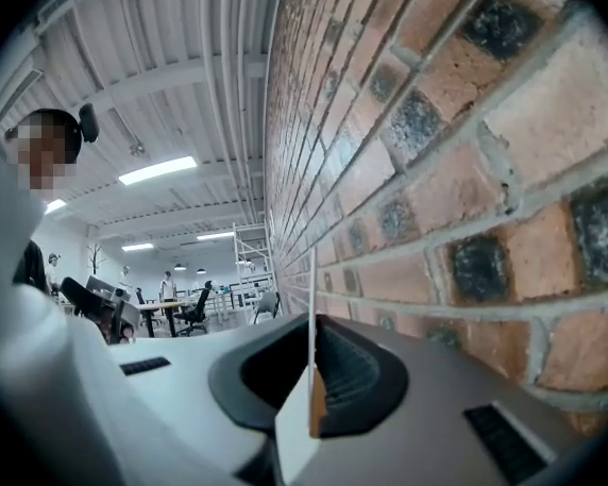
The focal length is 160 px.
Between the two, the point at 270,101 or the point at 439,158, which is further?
the point at 270,101

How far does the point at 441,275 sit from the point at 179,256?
5.643m

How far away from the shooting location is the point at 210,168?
7.748 ft

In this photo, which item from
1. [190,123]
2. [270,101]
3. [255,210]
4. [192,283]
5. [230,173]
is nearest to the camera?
[270,101]

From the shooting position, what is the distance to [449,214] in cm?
8.8

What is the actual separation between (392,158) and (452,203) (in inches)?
2.78

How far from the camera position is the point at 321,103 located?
0.750ft

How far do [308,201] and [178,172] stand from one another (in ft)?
9.860

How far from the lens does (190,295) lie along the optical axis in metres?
4.038

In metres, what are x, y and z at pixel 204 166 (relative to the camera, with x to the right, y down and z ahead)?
(-1.717, -1.275, 2.332)

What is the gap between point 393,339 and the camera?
0.217 feet

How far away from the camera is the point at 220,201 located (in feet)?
12.138

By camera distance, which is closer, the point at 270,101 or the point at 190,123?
the point at 270,101

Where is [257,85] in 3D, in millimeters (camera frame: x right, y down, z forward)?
(-548, -1743, 1291)

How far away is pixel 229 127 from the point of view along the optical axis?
1.530 meters

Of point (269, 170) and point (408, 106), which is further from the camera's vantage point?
point (269, 170)

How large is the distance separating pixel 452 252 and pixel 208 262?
16.965ft

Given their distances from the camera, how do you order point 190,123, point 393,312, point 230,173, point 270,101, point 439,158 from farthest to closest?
point 230,173, point 190,123, point 270,101, point 393,312, point 439,158

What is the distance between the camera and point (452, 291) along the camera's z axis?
0.091m

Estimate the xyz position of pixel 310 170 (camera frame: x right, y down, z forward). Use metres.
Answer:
(0.015, -0.165, 0.343)

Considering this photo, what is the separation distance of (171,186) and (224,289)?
2.980 meters

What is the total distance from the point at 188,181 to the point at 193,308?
2.387 metres

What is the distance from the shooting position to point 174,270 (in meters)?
4.151
